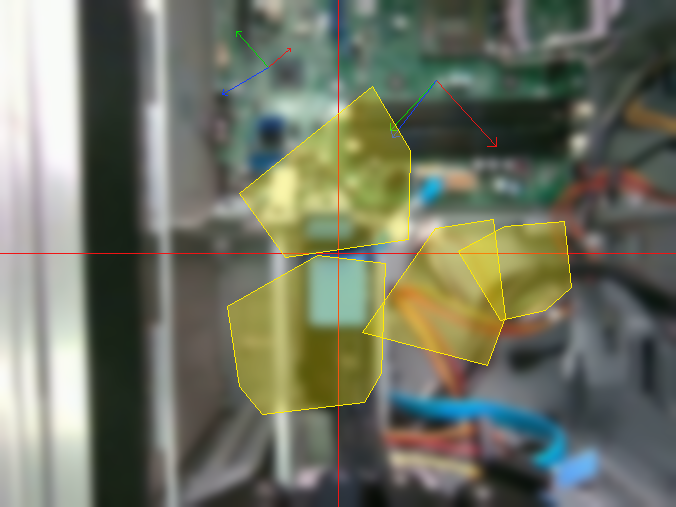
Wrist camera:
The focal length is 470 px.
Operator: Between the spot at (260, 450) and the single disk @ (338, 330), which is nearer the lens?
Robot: single disk @ (338, 330)
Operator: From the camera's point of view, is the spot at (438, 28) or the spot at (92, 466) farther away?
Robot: spot at (438, 28)
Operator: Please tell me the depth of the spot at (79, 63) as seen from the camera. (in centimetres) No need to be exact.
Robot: 16
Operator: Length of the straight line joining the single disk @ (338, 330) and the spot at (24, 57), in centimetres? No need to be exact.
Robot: 32
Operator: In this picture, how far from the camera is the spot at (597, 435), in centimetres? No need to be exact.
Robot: 29
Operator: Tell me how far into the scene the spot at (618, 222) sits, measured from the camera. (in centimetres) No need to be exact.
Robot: 27
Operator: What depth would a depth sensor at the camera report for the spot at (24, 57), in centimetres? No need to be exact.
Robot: 33
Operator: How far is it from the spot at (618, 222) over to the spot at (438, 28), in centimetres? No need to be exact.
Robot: 17
